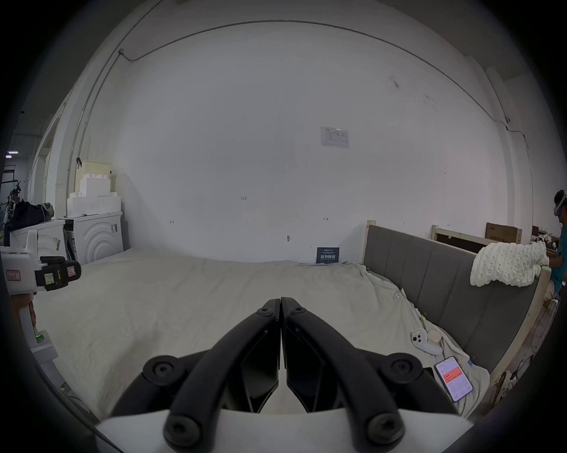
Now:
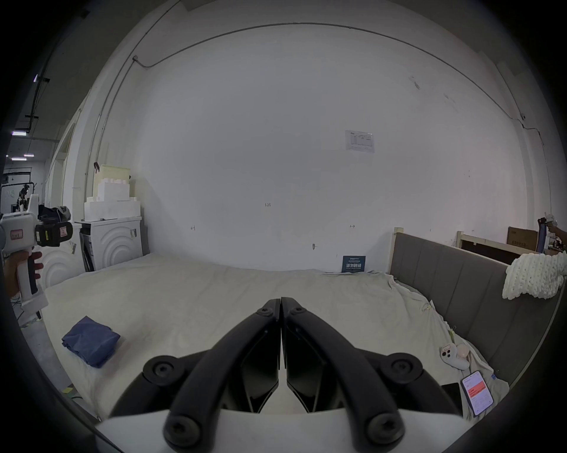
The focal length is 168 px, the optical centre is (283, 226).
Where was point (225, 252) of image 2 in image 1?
[203, 245]
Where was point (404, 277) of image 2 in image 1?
[376, 267]
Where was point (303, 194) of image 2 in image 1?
[278, 188]
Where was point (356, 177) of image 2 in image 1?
[330, 172]
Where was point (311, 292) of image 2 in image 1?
[284, 281]
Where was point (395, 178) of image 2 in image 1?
[369, 173]
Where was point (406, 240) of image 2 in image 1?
[378, 232]
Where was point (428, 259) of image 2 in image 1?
[398, 249]
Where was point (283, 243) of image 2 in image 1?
[258, 235]
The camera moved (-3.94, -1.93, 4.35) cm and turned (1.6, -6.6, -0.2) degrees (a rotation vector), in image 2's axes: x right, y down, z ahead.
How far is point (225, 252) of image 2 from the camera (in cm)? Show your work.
Same point in image 1: (203, 245)
Lens distortion: too large to triangulate
Depth by eye ≈ 126.1 cm
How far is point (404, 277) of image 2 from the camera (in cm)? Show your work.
Same point in image 1: (376, 267)
Lens distortion: too large to triangulate
Depth by eye ≈ 81.2 cm
